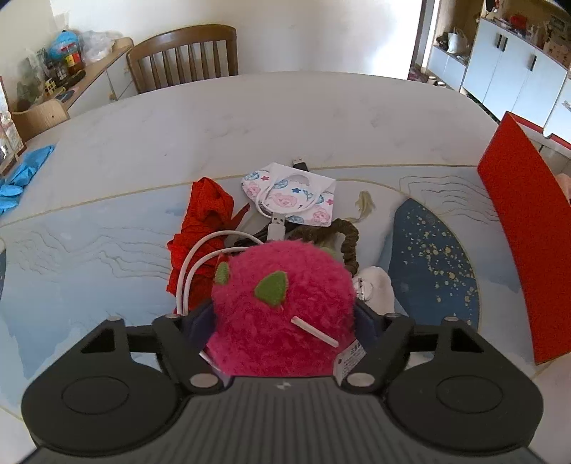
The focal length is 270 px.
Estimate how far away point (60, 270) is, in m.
0.230
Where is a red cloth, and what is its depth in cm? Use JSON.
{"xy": [203, 218], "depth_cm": 21.1}
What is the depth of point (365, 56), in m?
0.988
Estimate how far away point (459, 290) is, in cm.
21.3
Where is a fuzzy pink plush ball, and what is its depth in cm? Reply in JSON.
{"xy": [286, 278], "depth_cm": 12.6}
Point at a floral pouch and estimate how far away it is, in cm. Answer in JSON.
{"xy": [293, 195], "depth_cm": 26.3}
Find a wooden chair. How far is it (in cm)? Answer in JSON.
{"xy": [200, 35], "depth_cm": 75.6}
